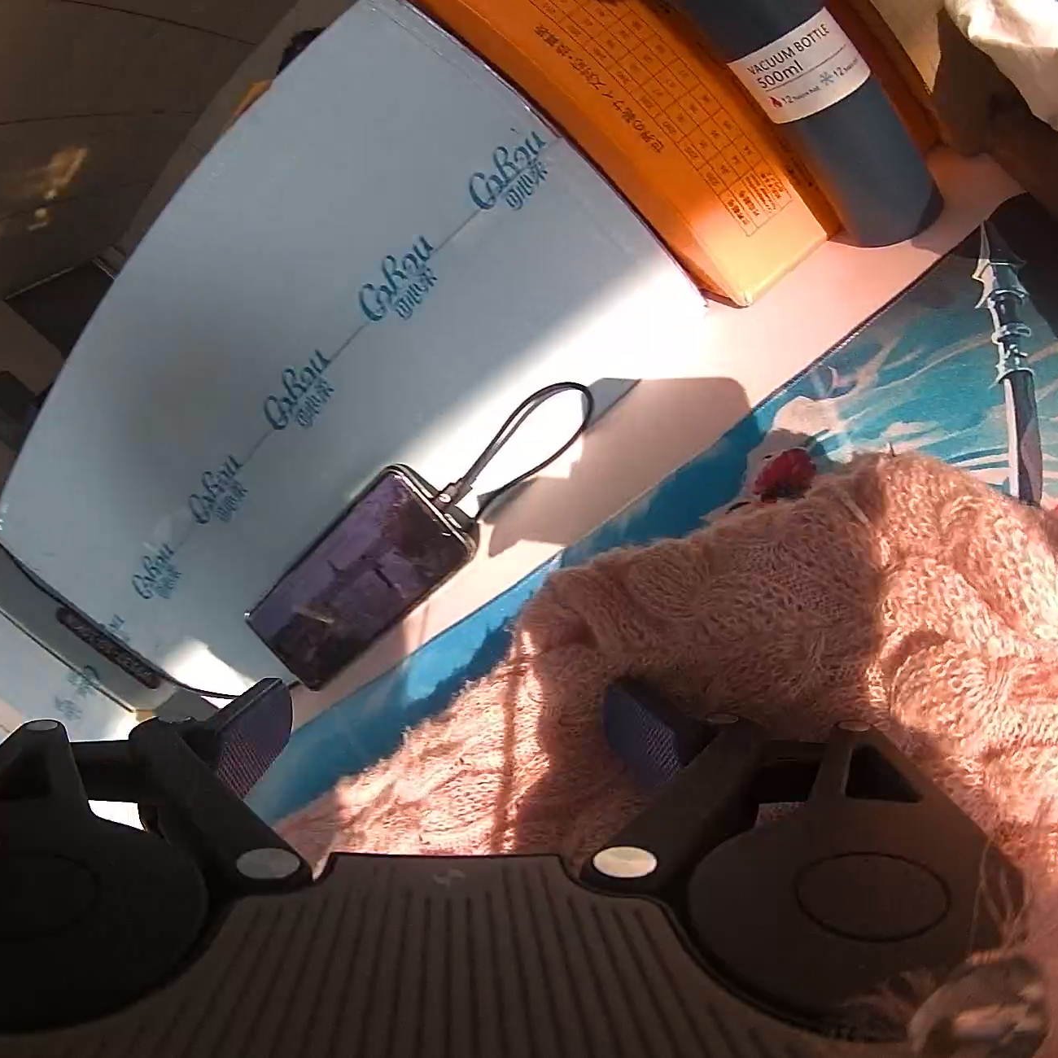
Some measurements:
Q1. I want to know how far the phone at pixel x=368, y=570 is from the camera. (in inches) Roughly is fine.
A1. I'd say 15 in.

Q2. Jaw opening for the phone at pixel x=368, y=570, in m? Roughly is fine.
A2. Close to 0.07 m.

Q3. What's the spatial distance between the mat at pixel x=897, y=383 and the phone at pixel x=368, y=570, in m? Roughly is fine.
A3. Roughly 0.31 m in a straight line.

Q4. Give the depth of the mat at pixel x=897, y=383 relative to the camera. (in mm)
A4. About 173 mm from the camera.

